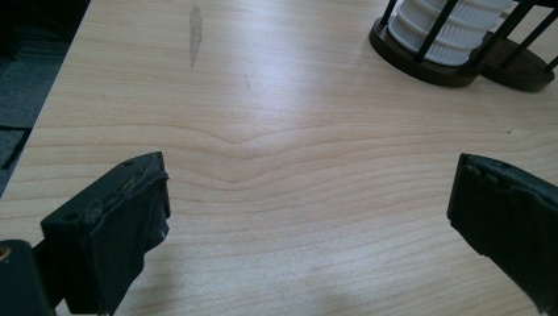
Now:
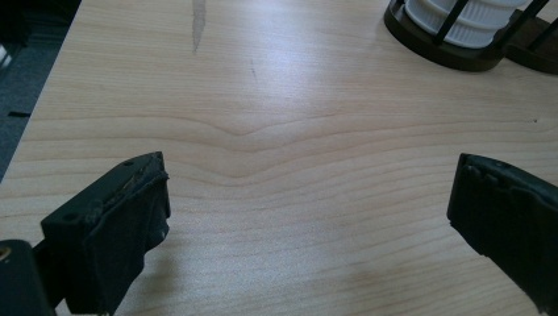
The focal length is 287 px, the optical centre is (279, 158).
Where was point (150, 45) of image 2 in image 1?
[150, 59]
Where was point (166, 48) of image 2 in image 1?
[165, 61]
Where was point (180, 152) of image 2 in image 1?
[180, 158]
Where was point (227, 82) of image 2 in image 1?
[223, 94]
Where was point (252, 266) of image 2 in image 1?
[248, 264]
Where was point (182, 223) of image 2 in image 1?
[181, 224]
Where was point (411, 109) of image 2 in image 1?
[395, 121]
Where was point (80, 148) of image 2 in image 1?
[83, 154]
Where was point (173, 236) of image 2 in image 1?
[172, 236]
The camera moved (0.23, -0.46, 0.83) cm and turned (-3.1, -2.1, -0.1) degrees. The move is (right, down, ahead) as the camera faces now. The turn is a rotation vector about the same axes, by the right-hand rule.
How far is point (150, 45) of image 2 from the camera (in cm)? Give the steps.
In image 1: (150, 59)
Lens distortion: small
With the camera's turn undone = (150, 59) rotated by (3.1, 2.1, 0.1) degrees = (160, 43)
Shift in x = 160 - 150 = 10 px
Pixels from centre = 160 - 279 = -119 px
Depth = (focal length * move right - pixels from centre * move ahead) / shift = (287 * 0.23 - (-119) * 0.83) / 10 = (66.01 - (-98.77)) / 10 = 164.78 / 10 = 16.5 cm
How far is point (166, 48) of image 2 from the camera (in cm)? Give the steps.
In image 1: (165, 61)
Lens distortion: small
With the camera's turn undone = (165, 61) rotated by (3.1, 2.1, 0.1) degrees = (175, 45)
Shift in x = 175 - 166 = 9 px, too small to triangulate
Depth ≈ 17.5 cm
